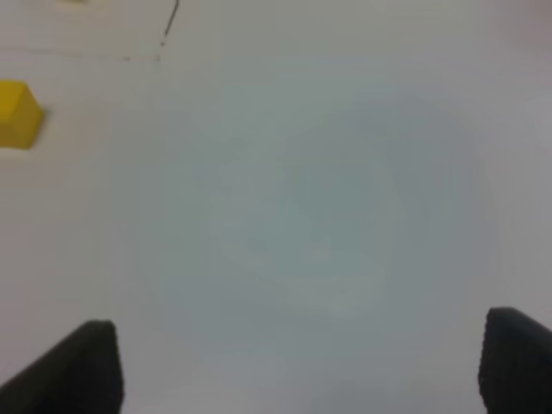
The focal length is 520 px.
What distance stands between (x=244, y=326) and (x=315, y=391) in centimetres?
6.2

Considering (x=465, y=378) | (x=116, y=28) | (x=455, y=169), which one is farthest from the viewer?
(x=116, y=28)

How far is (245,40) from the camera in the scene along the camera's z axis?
0.51m

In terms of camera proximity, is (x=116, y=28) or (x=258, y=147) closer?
(x=258, y=147)

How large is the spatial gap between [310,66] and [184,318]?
0.27 metres

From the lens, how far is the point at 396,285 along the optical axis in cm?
37.9

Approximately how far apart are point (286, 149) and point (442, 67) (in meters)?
0.18

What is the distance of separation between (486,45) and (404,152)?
16.9cm

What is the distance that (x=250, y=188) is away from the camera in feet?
1.37

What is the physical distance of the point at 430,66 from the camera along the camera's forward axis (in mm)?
503

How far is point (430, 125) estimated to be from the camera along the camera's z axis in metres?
0.46

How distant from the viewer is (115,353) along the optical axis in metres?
0.12

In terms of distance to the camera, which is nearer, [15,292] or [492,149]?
[15,292]

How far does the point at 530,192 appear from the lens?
1.407ft

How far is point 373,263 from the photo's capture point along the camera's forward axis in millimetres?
388

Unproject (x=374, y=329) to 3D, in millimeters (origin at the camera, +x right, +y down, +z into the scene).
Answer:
(66, 83, 360)

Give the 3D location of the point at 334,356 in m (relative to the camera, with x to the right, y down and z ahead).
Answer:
(0.037, 0.098, 0.349)
